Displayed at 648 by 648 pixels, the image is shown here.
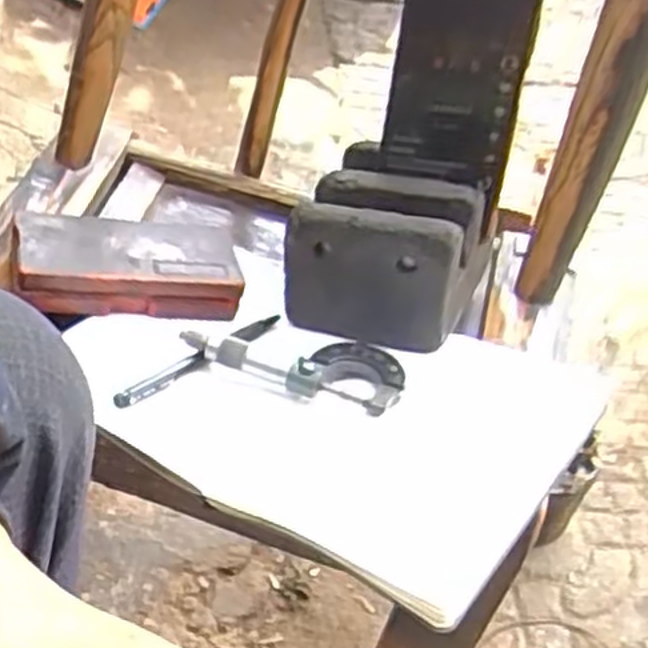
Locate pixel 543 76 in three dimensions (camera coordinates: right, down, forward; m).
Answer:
(0.328, -0.374, 1.566)

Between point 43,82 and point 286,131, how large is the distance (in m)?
0.358

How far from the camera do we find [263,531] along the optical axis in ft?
1.438

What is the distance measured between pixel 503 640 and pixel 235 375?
1.412 feet

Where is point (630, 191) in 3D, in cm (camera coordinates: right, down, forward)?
(40.8, -17.0, 136.8)

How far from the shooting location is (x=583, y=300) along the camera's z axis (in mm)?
1168

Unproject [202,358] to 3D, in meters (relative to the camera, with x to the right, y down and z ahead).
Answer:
(-0.074, 0.021, 0.532)

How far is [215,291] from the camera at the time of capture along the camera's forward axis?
0.563 meters

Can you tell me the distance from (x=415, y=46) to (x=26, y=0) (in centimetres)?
104.3

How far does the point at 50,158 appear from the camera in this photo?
0.632m

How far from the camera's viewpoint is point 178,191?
2.257 ft

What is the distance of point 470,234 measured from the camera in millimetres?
570

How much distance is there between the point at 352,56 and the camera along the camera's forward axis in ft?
4.940

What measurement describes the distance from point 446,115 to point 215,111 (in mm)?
778

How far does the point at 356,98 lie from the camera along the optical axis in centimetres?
140.8

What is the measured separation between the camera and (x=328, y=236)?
1.803 feet

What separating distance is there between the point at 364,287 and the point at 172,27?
1.148 metres

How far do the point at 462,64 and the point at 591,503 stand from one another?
52.6 cm
